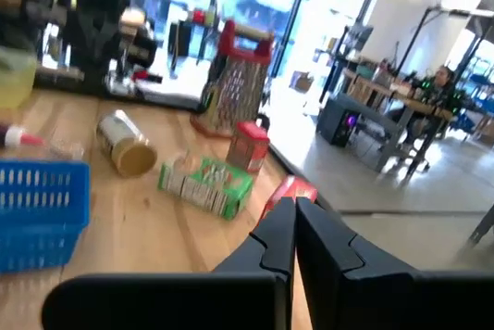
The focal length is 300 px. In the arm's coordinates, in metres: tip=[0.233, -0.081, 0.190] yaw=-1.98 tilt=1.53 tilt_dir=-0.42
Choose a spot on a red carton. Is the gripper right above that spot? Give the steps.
Red carton: at (295, 187)
Going straight down, the gripper lands: below the image
Gap right in the image ~ 0.034 m
Gap up in the image ~ 0.180 m
Image right, in the arm's axes = (cos(yaw), sin(yaw)) = (cos(-1.98), sin(-1.98)) = (-0.398, -0.917)
Image up, in the arm's axes = (-sin(yaw), cos(yaw)) = (0.917, -0.398)
Move = gap right * image right + gap up * image up = 0.034 * (-0.398, -0.917) + 0.180 * (0.917, -0.398) = (0.152, -0.103) m
Goal = tip + move = (0.233, -0.081) + (0.152, -0.103) = (0.385, -0.184) m
Length of the move = sqrt(0.152**2 + (-0.103)**2) = 0.184 m
Lined up (within 0.02 m)? 0.184 >= 0.02, so no
